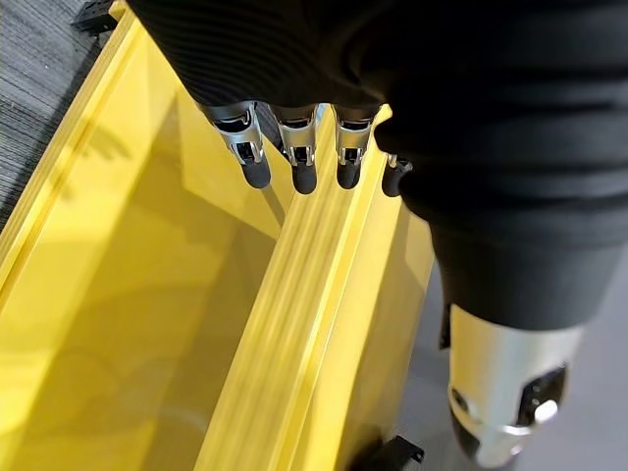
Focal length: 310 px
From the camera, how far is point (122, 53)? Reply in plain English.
Point (122, 53) appears at a camera distance of 39.2 centimeters.
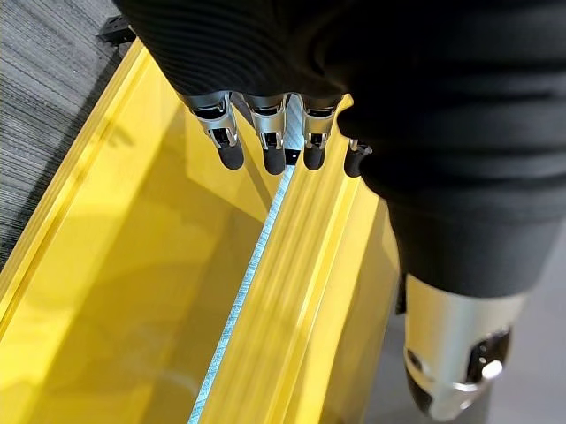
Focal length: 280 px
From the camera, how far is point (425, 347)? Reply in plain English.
Point (425, 347) appears at a camera distance of 7.3 centimeters.
